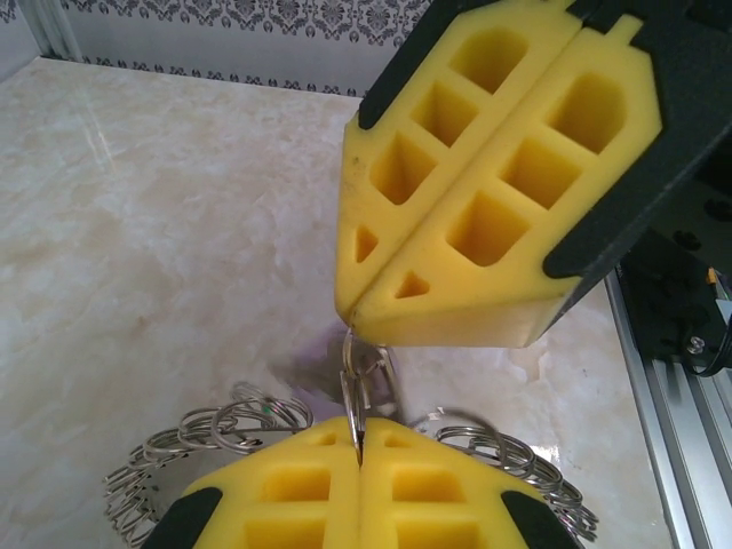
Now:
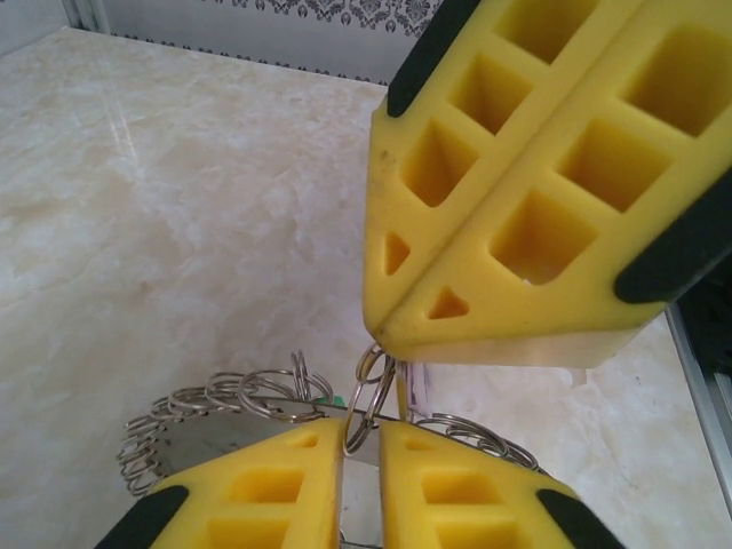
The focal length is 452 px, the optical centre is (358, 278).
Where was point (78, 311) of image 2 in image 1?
[85, 350]
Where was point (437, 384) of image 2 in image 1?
[408, 392]
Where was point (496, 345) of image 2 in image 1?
moved
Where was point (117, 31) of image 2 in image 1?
[88, 55]
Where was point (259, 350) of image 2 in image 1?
[249, 373]
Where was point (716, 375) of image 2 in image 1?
[653, 362]
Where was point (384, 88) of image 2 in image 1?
[353, 101]
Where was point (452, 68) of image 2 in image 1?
moved
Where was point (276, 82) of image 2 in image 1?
[247, 102]
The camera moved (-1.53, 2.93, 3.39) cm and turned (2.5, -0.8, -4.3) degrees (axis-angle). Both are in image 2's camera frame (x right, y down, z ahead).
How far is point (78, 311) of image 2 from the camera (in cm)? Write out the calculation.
In image 1: (85, 350)
Lens distortion: small
Corrected for the turn = (85, 350) rotated by (-2.5, 0.8, 4.3) degrees = (86, 349)
Parallax in y = 349 - 311 = 38 px
Pixels from centre = 349 - 278 = 71 px
Depth = (focal length * move down - pixels from centre * move ahead) / parallax = (452 * 2.93 - 71 * 3.39) / 38 = (1324.36 - 240.69) / 38 = 1083.67 / 38 = 28.5 cm
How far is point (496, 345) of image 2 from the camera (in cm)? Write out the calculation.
In image 1: it moved, so can't triangulate
Depth by eye ≈ 6.4 cm
